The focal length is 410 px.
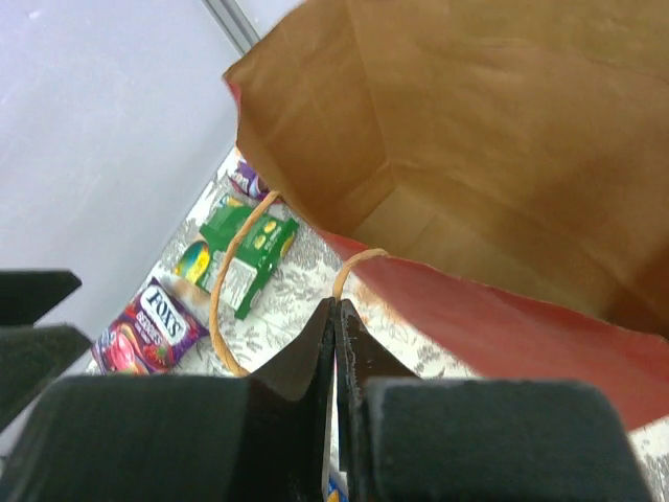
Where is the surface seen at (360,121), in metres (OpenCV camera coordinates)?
(0.020, -0.124, 0.380)

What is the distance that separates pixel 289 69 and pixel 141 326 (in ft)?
1.302

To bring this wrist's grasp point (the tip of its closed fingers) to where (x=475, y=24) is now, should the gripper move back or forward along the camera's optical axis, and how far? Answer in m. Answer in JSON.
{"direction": "forward", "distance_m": 0.109}

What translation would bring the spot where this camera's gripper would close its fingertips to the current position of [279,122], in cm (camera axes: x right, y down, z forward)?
(-4.6, -12.3, 17.3)

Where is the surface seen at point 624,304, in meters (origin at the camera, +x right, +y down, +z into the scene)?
(0.229, 0.039, 0.324)

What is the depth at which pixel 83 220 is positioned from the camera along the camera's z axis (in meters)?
0.553

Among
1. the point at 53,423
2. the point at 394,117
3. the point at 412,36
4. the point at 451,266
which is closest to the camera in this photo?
the point at 53,423

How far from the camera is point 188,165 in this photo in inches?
25.67

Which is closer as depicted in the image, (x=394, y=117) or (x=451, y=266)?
(x=394, y=117)

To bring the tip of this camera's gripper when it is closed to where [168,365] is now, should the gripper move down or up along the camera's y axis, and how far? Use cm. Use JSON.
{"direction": "down", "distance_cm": 12.0}

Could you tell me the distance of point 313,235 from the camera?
52.7 cm

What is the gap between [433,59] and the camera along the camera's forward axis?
0.993 feet

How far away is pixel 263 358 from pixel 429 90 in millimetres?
341

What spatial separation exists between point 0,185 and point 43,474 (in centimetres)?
57.9

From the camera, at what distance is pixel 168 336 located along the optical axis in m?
0.522

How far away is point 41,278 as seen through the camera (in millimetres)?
221

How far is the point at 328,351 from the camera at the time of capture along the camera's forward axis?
97 mm

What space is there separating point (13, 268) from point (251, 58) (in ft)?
1.454

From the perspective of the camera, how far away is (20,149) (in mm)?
468

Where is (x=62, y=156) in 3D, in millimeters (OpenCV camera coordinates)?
(-344, -124, 504)

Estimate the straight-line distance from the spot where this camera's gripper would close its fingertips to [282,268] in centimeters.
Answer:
38.3

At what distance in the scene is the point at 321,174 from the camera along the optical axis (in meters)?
0.397

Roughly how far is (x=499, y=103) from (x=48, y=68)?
48.7 centimetres

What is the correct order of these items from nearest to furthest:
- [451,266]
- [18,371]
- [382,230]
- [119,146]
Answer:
1. [18,371]
2. [451,266]
3. [382,230]
4. [119,146]

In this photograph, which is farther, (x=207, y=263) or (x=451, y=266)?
(x=207, y=263)

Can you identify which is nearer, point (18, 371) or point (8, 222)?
point (18, 371)

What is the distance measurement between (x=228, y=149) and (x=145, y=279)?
24.4cm
